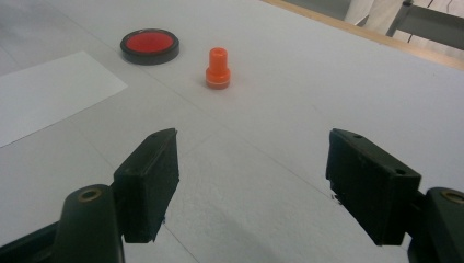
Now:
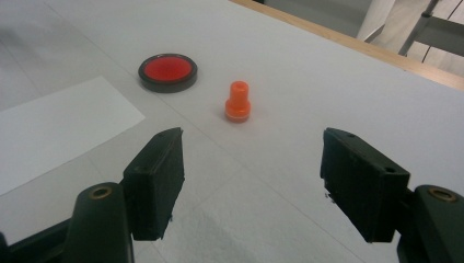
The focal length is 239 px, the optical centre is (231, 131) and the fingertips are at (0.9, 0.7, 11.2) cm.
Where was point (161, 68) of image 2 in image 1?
[143, 42]
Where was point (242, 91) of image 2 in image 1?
[220, 57]
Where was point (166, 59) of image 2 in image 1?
[148, 34]
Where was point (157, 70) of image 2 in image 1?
[138, 43]
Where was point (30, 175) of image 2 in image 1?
[11, 140]
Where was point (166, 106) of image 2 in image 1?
[148, 76]
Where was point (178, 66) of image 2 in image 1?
[160, 39]
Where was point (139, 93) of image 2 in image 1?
[121, 65]
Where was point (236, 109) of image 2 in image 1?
[216, 75]
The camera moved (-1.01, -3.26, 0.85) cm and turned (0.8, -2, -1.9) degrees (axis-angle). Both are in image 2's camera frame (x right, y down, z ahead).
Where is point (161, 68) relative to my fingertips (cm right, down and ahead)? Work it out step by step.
In image 1: (143, 42)
Lens distortion: small
Without the rotation = (143, 42) rotated by (-0.8, 2, 1.9) degrees = (156, 44)
Parallax in y = 44 − 68 = -24 px
Pixels from centre = 44 − 131 = -87 px
Depth = (focal length × move down − pixels from centre × move ahead) / parallax = (239 × (-3.26) − (-87) × 0.85) / (-24) = (-779.14 − (-73.95)) / (-24) = -705.19 / (-24) = 29.4 cm
Right of the camera = (x − centre x) × depth / focal length = (161 − 231) × 29.4 / 239 = -8.6 cm
Down from the camera = (y − centre y) × depth / focal length = (68 − 131) × 29.4 / 239 = -7.7 cm
From the fingertips = (right, down, depth) − fingertips = (-8.6, -7.7, 29.4) − (0.9, 0.7, 11.2) = (-9.5, -8.4, 18.2) cm
Would the fingertips close on that exact spot? no
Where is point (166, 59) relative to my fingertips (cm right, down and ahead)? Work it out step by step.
In image 1: (148, 34)
Lens distortion: small
Without the rotation = (148, 34) rotated by (-0.8, 2, 1.9) degrees = (161, 36)
Parallax in y = 36 − 59 = -23 px
Pixels from centre = 36 − 131 = -95 px
Depth = (focal length × move down − pixels from centre × move ahead) / parallax = (239 × (-3.26) − (-95) × 0.85) / (-23) = (-779.14 − (-80.75)) / (-23) = -698.39 / (-23) = 30.4 cm
Right of the camera = (x − centre x) × depth / focal length = (166 − 231) × 30.4 / 239 = -8.3 cm
Down from the camera = (y − centre y) × depth / focal length = (59 − 131) × 30.4 / 239 = -9.2 cm
From the fingertips = (right, down, depth) − fingertips = (-8.3, -9.2, 30.4) − (0.9, 0.7, 11.2) = (-9.2, -9.9, 19.2) cm
Would the fingertips close on that exact spot? no
